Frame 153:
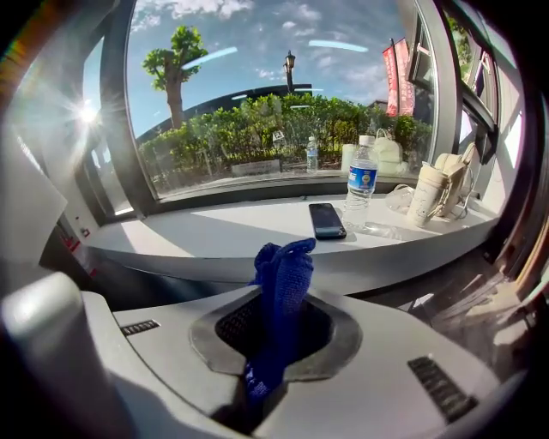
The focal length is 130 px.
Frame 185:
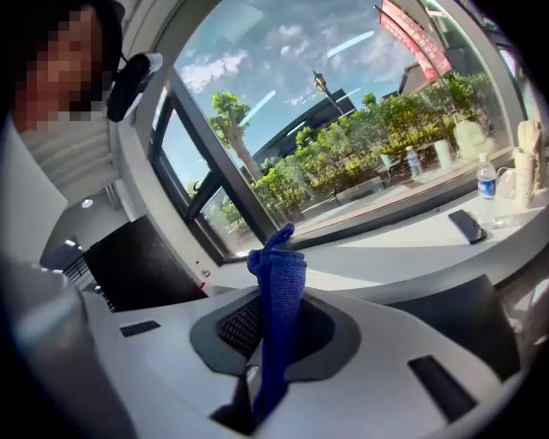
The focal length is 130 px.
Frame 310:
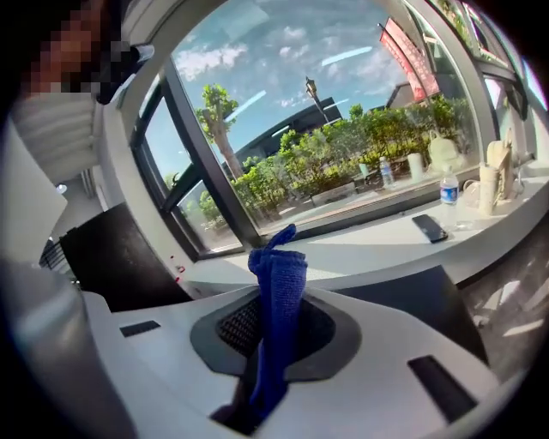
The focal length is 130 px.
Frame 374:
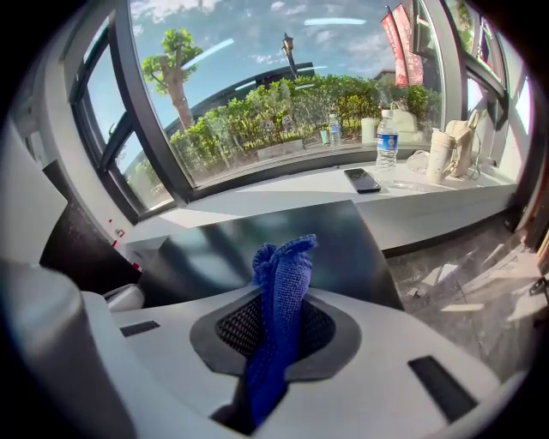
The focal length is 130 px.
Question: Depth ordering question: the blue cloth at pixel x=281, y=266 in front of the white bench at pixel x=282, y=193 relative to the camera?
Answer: Yes

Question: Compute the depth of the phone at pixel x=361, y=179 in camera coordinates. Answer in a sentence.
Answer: The camera is 39.5 cm from the phone at pixel x=361, y=179.

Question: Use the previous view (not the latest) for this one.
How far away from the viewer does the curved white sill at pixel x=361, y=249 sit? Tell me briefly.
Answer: Somewhere near 44.9 cm.

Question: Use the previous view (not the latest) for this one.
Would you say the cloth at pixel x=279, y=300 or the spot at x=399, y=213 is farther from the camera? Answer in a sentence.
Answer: My answer is the spot at x=399, y=213.

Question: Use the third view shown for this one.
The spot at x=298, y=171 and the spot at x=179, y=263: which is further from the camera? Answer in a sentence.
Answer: The spot at x=179, y=263 is deeper.

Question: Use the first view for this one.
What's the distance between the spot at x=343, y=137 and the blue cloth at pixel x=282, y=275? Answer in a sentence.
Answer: My estimate is 61.3 cm.

